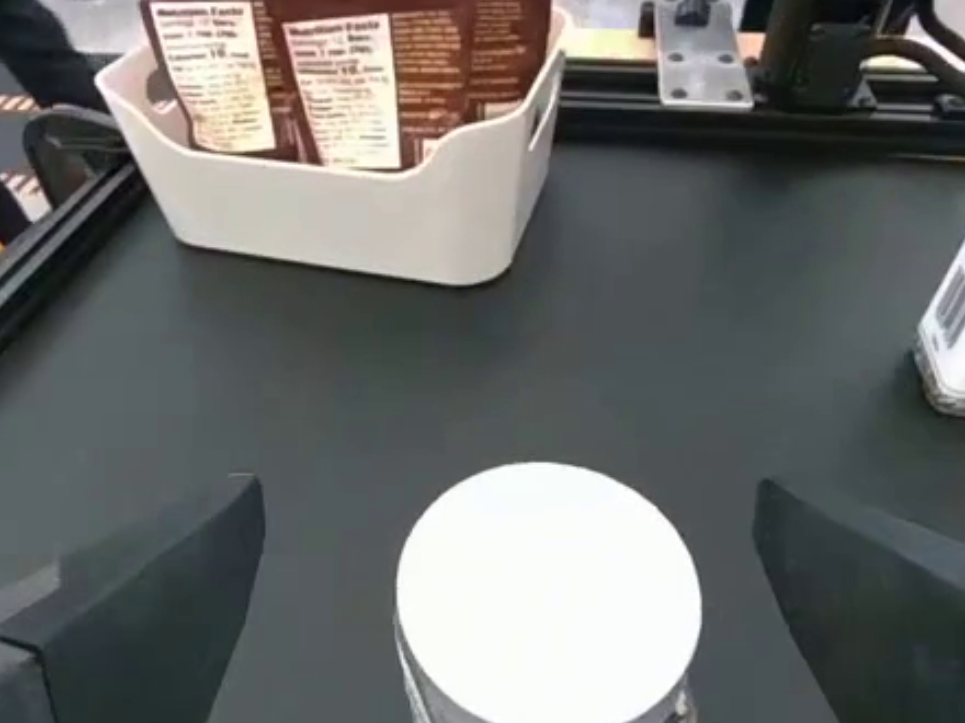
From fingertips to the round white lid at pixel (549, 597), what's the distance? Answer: The fingertips are 13 mm from the round white lid at pixel (549, 597).
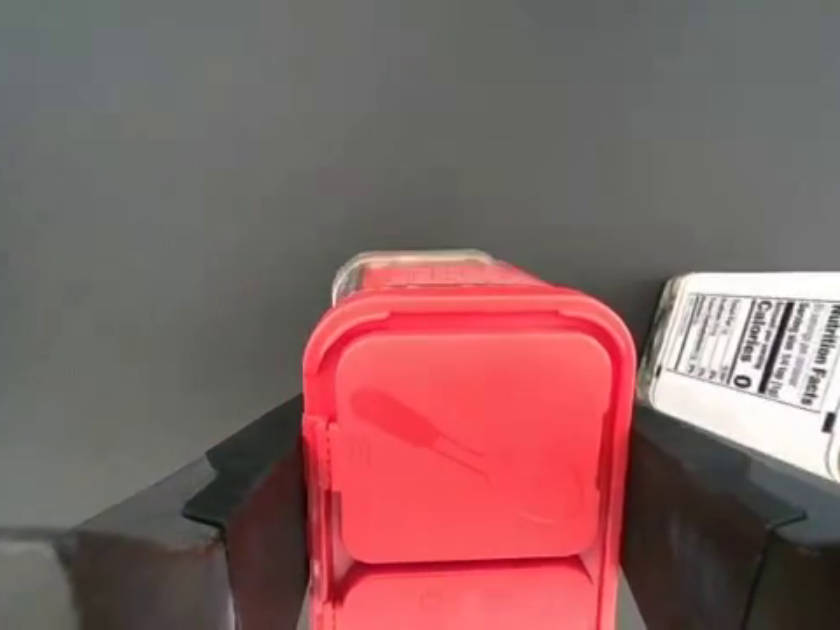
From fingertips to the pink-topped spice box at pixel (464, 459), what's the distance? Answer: The fingertips are 31 mm from the pink-topped spice box at pixel (464, 459).
